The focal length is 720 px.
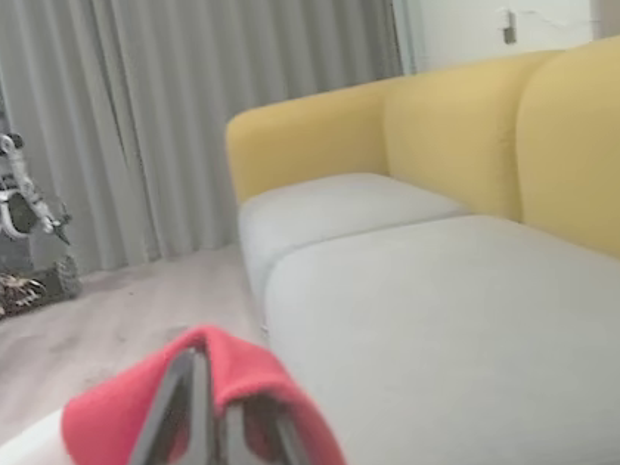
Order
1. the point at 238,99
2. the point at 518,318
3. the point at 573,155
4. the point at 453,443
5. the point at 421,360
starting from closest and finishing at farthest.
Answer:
the point at 453,443
the point at 421,360
the point at 518,318
the point at 573,155
the point at 238,99

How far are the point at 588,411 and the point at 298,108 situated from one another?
8.055ft

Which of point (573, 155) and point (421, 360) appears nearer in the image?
point (421, 360)

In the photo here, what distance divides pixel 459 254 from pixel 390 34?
9.123 ft

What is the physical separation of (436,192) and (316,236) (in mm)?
630

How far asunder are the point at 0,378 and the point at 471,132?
5.426 feet

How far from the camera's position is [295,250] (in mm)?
1789

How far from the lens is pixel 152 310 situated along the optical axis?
9.305 ft

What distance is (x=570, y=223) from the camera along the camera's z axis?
150.0 cm

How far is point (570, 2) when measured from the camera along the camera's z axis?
2041 mm

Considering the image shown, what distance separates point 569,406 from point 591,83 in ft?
2.726

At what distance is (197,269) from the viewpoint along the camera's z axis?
3.432 m

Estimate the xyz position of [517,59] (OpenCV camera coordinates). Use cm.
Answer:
(49.1, -41.0, 186.4)

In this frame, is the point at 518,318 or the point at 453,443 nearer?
the point at 453,443

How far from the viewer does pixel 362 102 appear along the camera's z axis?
298.2 cm

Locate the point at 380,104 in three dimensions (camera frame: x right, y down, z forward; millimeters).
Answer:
(265, -498, 2965)

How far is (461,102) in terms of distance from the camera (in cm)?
203.0

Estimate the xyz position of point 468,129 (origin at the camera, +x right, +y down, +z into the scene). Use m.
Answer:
(0.402, -0.262, 1.969)

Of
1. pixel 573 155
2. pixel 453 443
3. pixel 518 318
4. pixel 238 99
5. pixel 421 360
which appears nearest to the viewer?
pixel 453 443

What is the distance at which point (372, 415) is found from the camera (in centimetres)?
78.4

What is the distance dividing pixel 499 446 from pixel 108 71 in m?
3.466

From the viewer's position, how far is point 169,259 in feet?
12.737

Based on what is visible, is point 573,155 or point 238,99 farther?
point 238,99
